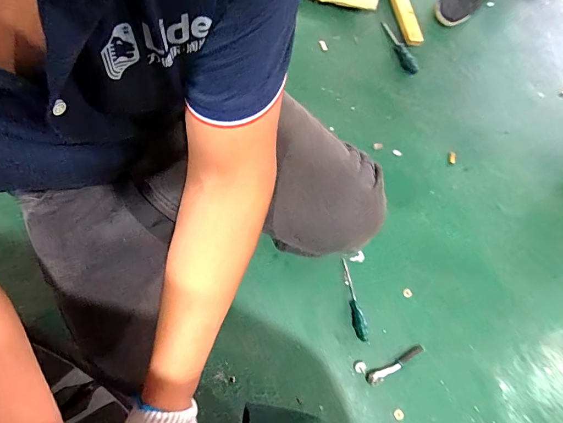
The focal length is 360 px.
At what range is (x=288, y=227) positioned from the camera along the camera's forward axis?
39.2 cm

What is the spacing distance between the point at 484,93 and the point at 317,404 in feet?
3.172

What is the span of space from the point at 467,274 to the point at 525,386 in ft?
0.868

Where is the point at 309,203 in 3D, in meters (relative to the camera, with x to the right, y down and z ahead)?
(0.029, -0.008, 0.375)

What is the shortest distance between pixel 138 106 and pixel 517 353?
95.1 cm

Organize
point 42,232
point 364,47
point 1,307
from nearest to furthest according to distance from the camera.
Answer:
1. point 1,307
2. point 42,232
3. point 364,47

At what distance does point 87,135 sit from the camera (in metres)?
0.295

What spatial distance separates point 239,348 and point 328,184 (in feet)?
1.758

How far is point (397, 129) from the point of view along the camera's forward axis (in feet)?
3.244

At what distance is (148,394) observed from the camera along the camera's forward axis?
1.168ft

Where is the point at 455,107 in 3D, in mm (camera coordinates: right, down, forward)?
(483, -291, 1033)

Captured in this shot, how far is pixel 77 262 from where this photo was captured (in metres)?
0.461

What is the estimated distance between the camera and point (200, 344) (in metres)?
0.362

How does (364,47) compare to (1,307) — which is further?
(364,47)

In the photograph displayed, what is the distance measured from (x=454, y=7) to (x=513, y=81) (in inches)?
11.42

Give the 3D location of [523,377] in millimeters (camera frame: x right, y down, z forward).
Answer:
(537, 370, 834)

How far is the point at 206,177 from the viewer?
0.348 m

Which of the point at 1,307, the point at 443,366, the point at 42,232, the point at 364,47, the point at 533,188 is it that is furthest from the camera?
the point at 364,47

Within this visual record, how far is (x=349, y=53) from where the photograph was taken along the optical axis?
3.358 ft

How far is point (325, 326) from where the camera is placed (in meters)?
0.812

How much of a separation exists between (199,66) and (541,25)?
1299 millimetres

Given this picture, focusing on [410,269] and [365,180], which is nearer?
[365,180]
